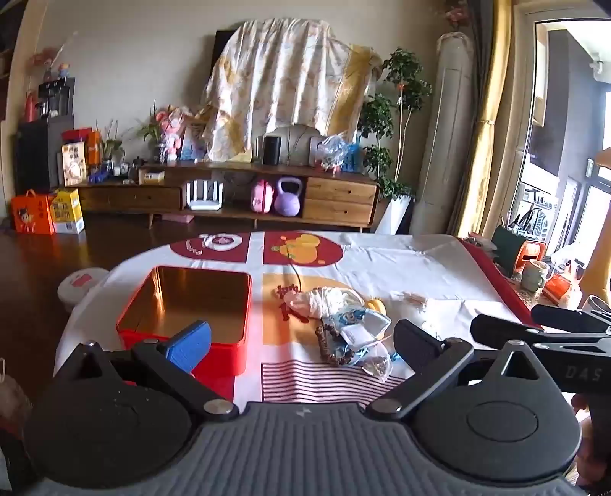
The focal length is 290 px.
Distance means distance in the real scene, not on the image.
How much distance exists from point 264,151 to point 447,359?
2.113 metres

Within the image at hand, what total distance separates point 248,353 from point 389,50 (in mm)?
2307

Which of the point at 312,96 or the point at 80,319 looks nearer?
the point at 80,319

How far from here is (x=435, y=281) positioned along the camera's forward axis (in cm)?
69.2

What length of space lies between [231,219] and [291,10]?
174.5cm

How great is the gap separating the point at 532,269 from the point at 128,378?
0.999m

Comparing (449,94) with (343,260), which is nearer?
(343,260)

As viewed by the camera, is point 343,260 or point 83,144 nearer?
point 343,260

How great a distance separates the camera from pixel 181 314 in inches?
18.01

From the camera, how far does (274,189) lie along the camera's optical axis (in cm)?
196.3

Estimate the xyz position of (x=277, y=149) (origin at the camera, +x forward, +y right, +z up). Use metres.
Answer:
(2.003, -0.186, 0.774)

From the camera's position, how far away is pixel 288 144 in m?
2.092

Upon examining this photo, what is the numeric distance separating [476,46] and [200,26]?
2.075 metres

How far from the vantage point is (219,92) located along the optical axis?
1.668 m

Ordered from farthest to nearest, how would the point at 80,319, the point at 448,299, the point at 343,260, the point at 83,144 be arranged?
the point at 83,144, the point at 343,260, the point at 448,299, the point at 80,319

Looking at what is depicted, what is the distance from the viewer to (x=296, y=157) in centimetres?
214.3

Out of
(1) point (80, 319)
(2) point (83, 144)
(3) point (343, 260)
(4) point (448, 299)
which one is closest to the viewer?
(1) point (80, 319)

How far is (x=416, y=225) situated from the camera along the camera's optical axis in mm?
2161

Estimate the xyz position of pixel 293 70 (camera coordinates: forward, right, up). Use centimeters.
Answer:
(173.1, -6.8, 131.3)

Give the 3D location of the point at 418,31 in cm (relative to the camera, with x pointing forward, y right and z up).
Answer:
(163.8, 93.5, 179.6)

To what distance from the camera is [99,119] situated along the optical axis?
5.622 ft

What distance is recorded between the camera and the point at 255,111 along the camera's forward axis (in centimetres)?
183.3

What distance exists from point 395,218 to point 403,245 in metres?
1.298
